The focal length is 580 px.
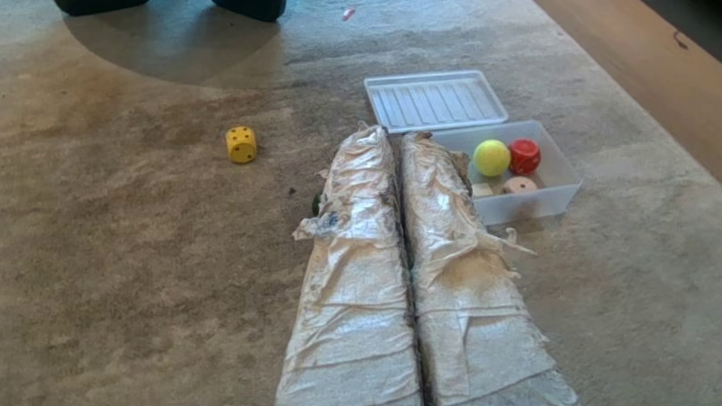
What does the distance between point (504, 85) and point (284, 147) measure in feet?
1.710

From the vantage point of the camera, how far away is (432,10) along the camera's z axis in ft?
5.001

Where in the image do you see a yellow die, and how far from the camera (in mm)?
[241, 144], 1046 mm

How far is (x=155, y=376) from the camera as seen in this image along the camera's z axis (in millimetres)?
779

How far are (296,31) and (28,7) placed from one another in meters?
0.705

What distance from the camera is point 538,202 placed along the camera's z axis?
99.0 centimetres

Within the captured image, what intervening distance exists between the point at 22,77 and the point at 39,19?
26.5cm

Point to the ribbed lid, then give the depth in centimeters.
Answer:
[435,101], 123.3 centimeters

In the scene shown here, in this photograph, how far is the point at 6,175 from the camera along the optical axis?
102.7 centimetres

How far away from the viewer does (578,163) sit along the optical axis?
1123 mm

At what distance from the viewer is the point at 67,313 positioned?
2.751ft

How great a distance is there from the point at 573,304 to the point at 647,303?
118 mm

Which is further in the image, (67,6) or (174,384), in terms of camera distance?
(67,6)

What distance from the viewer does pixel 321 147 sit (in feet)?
3.663

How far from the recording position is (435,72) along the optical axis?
1307 millimetres

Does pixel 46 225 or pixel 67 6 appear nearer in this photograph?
pixel 46 225

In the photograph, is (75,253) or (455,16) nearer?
(75,253)

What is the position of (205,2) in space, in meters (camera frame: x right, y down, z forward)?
(-0.410, -0.529, 1.506)

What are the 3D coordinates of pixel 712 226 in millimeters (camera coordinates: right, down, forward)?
(612, 41, 1029)

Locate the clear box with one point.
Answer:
(530, 203)
